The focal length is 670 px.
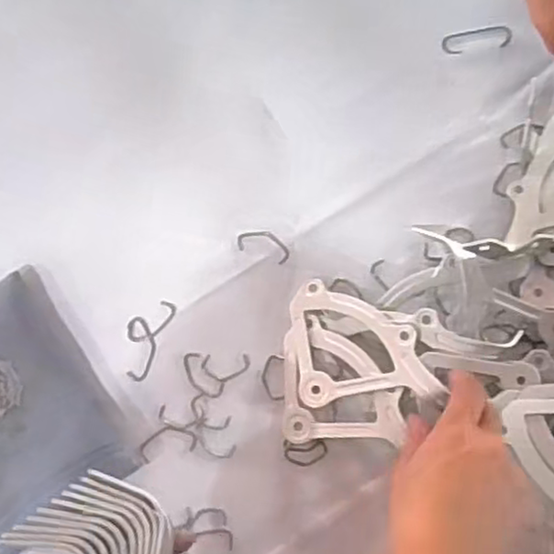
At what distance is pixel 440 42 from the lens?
510 millimetres

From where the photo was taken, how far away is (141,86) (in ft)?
1.71

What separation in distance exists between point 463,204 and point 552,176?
0.215 ft

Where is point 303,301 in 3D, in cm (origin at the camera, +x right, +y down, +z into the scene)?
(1.9, 1.7, 48.4)

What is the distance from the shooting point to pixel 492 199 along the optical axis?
0.49 metres

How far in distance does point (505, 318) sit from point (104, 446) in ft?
0.98

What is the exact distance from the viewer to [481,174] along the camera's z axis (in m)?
0.50

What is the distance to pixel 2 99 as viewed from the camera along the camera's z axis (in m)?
0.53

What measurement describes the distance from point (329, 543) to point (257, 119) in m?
0.31

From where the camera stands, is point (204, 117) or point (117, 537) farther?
point (204, 117)

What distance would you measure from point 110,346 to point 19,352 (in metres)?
0.06

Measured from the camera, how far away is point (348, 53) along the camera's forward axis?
51.3cm

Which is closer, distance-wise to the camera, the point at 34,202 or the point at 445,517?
the point at 445,517

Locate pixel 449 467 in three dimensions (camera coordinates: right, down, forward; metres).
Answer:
(0.091, 0.101, 0.354)

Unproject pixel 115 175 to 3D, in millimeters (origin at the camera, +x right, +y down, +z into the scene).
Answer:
(-123, -77, 513)

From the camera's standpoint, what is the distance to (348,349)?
0.47 metres

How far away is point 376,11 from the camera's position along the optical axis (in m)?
0.51

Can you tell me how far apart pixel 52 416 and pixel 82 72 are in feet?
0.86

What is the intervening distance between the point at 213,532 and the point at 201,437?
0.07 meters

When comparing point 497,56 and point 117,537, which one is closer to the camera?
point 117,537

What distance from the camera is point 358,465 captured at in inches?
18.71
